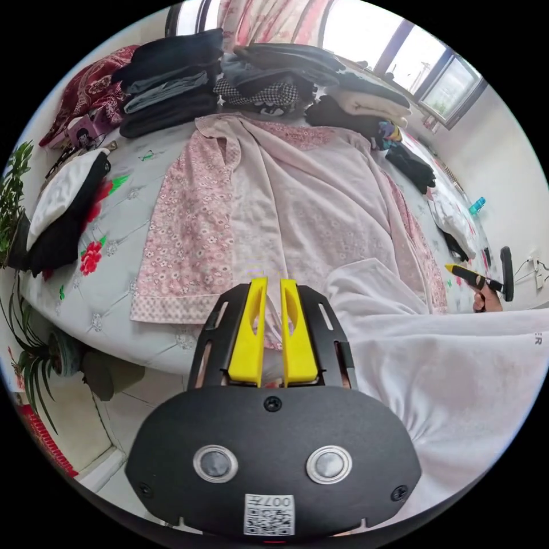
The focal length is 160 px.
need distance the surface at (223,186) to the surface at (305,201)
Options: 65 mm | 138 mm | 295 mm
138 mm
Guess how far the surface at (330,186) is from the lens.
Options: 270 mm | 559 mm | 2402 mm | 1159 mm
270 mm
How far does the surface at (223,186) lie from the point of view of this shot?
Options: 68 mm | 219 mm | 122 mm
219 mm
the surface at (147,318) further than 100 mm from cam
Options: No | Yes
Yes
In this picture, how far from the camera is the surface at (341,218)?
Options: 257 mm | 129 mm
257 mm
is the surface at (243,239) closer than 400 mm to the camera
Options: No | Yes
Yes
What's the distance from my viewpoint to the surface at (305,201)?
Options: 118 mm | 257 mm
257 mm
